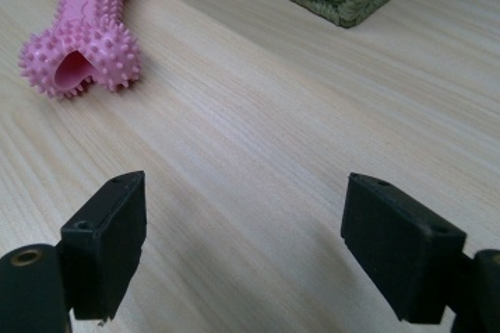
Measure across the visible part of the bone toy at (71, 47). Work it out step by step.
Real size ≈ 5.5 cm
Opposite edges: (20, 55), (136, 39)
Size in pixels = √((136 - 20)² + (55 - 39)²) = 117 px
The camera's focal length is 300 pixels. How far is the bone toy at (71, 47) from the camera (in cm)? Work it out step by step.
Depth = focal length · real size / size in pixels = 300 · 5.5 / 117 = 14.1 cm
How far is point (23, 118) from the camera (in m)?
0.16
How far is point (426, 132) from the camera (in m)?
0.13
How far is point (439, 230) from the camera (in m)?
0.06
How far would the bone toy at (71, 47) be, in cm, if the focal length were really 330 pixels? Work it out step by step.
Depth = focal length · real size / size in pixels = 330 · 5.5 / 117 = 15.5 cm
